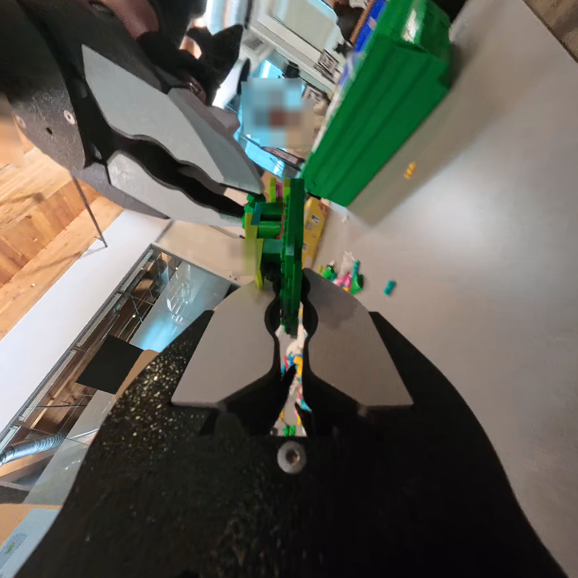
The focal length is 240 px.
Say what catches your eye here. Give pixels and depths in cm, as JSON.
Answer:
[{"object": "build", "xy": [294, 219], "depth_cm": 10.0}, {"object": "green bin", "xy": [391, 103], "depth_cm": 37.2}]

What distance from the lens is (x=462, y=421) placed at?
6.0cm

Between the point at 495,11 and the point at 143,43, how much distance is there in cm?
48.6

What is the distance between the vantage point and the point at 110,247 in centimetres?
384.4

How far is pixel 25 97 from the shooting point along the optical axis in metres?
0.125

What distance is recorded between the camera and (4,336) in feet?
9.576

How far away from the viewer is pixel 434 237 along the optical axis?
23.9 cm

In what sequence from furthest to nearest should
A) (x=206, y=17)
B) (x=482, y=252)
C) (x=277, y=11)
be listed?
(x=277, y=11) → (x=206, y=17) → (x=482, y=252)

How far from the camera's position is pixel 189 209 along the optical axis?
0.469 feet

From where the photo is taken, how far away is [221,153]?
11.6 cm

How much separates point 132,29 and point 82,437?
4.176 m

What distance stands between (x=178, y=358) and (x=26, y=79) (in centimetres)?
16.1

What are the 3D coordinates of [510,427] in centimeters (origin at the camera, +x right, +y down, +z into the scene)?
(11.2, 7.0, 12.3)

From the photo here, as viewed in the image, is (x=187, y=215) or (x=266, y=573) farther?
(x=187, y=215)

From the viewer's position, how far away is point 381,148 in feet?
1.423

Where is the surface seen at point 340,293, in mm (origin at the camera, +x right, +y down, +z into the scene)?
(22, 2, 106)

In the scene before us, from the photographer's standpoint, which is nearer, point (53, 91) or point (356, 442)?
point (356, 442)

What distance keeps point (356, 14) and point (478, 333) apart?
12.608 ft
